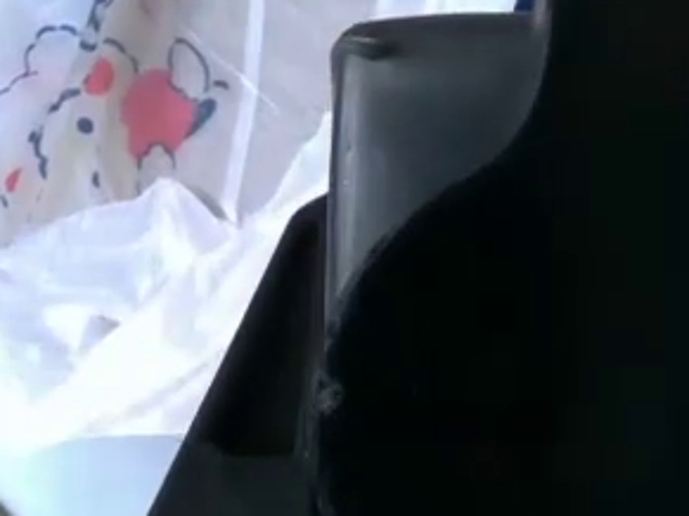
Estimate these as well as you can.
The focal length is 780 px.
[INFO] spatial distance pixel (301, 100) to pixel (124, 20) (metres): 0.089
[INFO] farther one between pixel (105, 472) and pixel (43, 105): pixel (105, 472)
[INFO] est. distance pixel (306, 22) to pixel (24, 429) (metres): 0.165
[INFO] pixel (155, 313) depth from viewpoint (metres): 0.230
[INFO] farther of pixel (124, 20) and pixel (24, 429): pixel (124, 20)
